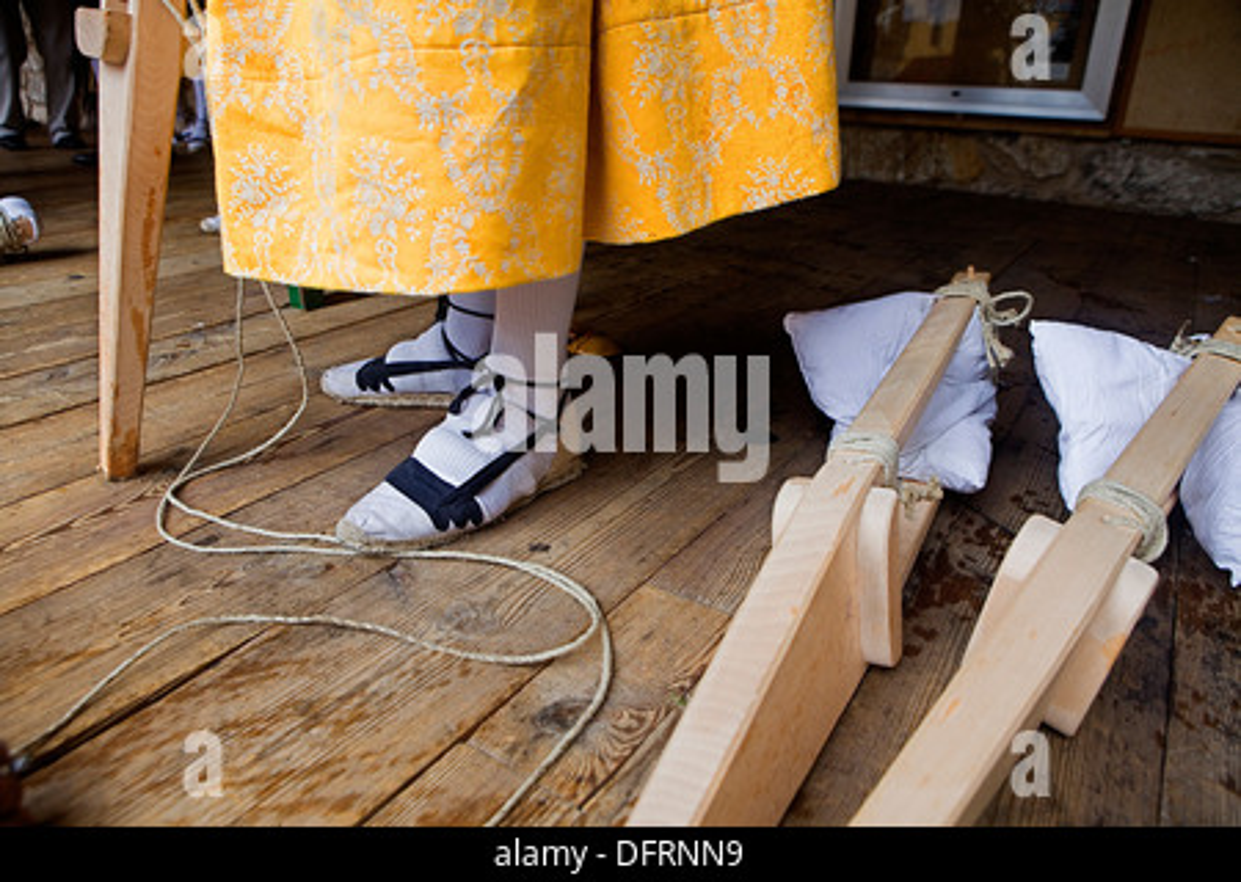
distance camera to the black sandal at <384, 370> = 128.3cm
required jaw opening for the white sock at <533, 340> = 7.3cm
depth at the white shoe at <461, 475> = 102.8cm
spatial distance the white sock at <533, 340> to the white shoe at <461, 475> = 15.0cm
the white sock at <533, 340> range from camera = 105.1cm
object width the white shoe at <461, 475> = 10.6cm
